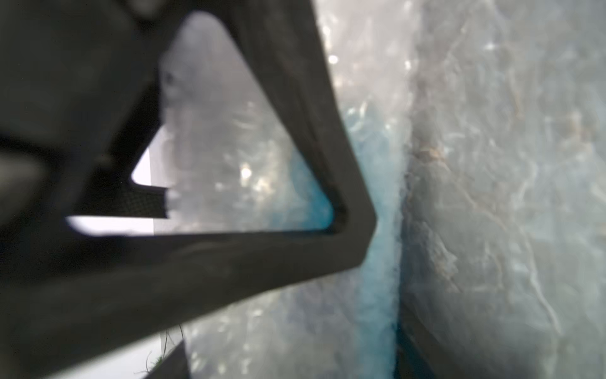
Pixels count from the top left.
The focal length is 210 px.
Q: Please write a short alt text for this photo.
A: A dark gripper finger close up against a whitish, translucent object with a blue patch.
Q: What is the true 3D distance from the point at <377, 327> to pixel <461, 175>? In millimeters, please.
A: approx. 59 mm
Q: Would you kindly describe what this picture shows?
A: A very close view shows a black, open-framed gripper finger in front of a shiny, translucent whitish material with some blue, beside a grey surface with pale, crease-like lines.
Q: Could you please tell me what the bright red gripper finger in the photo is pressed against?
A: The gripper finger is black, not red; it's against a pale, translucent, bumpy surface.
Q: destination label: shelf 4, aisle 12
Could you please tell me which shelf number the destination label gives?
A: Shelf 4
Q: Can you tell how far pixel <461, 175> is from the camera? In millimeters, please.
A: approx. 75 mm
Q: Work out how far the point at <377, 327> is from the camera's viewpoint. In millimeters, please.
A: approx. 75 mm
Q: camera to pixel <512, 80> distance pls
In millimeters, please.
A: approx. 65 mm
